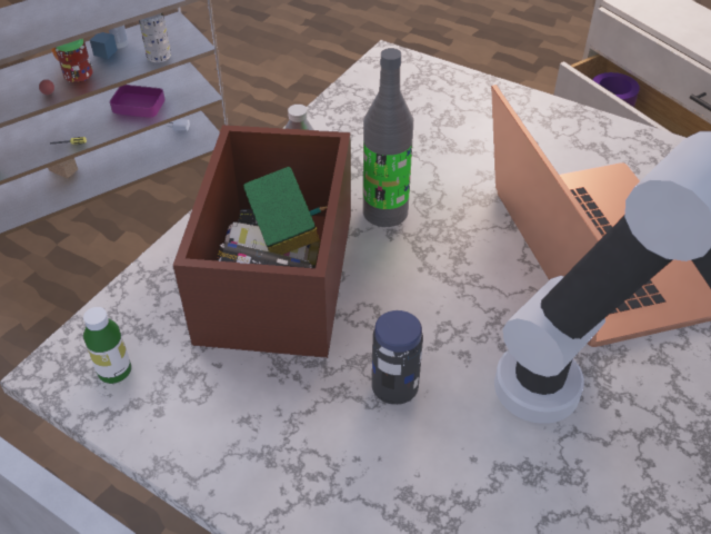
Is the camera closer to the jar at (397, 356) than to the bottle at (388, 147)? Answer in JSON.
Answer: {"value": true}
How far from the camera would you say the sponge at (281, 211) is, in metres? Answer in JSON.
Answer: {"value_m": 1.16}
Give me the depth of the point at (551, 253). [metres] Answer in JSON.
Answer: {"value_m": 1.21}
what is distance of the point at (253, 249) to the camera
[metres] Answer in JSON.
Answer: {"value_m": 1.14}
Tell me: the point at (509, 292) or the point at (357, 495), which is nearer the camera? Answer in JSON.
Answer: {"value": "point at (357, 495)"}
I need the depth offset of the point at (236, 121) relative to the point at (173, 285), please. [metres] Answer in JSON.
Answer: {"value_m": 1.34}
